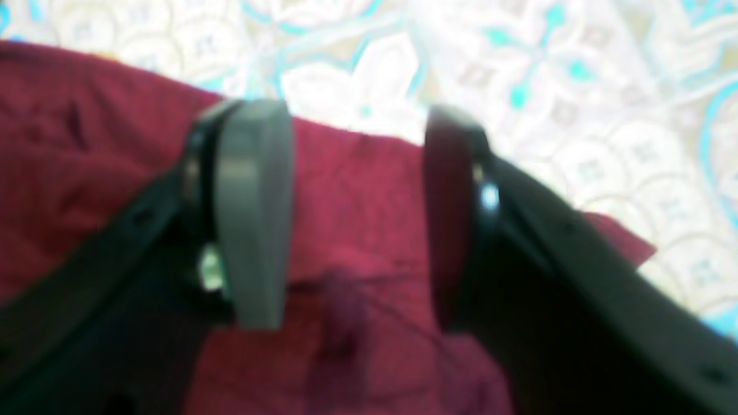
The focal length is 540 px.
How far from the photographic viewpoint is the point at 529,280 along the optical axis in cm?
8.0

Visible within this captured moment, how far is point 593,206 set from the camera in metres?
0.242

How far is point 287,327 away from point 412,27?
0.500 feet

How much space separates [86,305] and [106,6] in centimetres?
24.1

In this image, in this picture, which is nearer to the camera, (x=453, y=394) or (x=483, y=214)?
(x=483, y=214)

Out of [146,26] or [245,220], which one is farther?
[146,26]

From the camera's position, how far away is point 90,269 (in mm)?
72

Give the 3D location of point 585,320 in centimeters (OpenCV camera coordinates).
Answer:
(2.6, 1.4, 6.8)

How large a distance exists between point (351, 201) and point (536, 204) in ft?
0.504

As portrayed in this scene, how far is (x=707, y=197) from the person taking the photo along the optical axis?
0.244 metres

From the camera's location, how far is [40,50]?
244 mm

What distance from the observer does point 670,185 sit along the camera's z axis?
0.803 feet

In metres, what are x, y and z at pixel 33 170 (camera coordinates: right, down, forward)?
(-0.145, -0.016, 0.225)

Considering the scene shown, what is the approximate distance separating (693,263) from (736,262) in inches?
0.74

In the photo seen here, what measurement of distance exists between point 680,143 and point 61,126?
0.284 metres

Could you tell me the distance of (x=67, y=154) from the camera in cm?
22.8

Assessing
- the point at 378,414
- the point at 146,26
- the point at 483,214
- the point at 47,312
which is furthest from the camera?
the point at 146,26

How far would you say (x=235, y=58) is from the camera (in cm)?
25.2

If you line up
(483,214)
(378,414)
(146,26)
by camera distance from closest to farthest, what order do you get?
(483,214)
(378,414)
(146,26)

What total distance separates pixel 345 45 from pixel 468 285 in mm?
188

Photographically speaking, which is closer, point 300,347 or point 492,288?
point 492,288

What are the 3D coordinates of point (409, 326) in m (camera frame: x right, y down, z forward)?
(0.016, 0.049, 0.225)

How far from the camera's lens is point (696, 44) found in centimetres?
26.1
